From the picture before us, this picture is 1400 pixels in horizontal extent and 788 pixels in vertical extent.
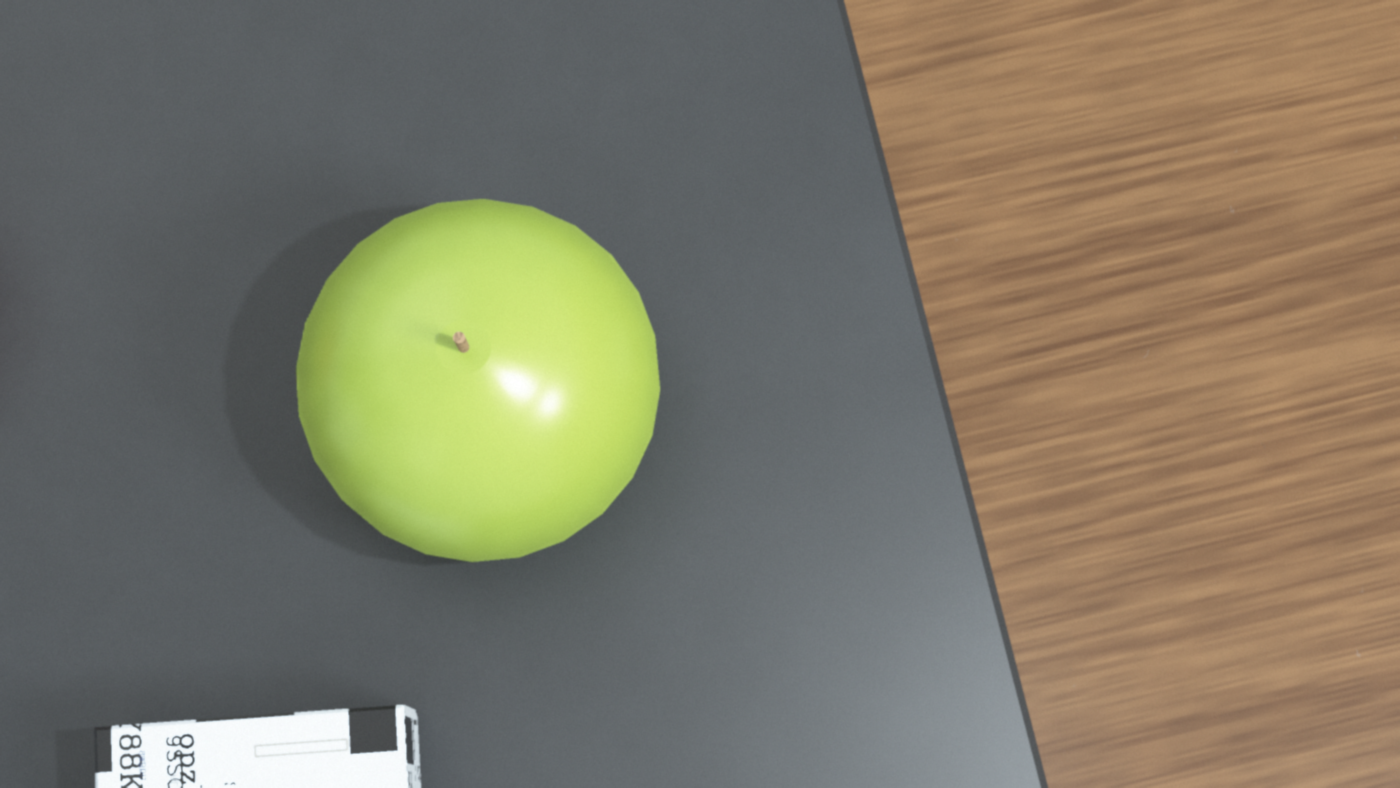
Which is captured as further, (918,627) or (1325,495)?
(1325,495)

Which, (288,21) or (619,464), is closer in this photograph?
(619,464)

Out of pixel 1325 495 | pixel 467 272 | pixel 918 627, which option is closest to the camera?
pixel 467 272

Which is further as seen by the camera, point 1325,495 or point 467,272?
point 1325,495

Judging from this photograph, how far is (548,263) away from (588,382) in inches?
1.07

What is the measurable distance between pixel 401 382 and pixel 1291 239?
1.016m

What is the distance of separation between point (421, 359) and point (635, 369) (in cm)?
4.8

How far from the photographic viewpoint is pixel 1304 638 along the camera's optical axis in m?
1.400

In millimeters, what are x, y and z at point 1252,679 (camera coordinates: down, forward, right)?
(162, 1396, 313)

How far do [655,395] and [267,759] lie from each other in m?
0.118

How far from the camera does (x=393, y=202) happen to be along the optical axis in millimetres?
598

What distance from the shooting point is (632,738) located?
1.886ft

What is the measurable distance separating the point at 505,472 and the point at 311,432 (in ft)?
0.156

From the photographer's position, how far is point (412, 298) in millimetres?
519

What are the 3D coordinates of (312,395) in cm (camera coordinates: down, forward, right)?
(0.0, 53.1, -8.4)

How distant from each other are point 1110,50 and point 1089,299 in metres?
0.152

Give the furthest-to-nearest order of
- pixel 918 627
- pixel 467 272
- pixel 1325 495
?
pixel 1325 495
pixel 918 627
pixel 467 272

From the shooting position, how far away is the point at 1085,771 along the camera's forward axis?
1.387 m

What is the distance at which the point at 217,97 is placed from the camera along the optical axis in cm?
60.3

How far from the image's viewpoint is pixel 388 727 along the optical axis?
1.798 feet

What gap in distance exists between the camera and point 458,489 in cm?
52.0

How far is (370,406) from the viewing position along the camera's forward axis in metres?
0.519

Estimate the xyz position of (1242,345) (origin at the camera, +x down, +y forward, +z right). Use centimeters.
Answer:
(-2.8, 143.1, 31.5)
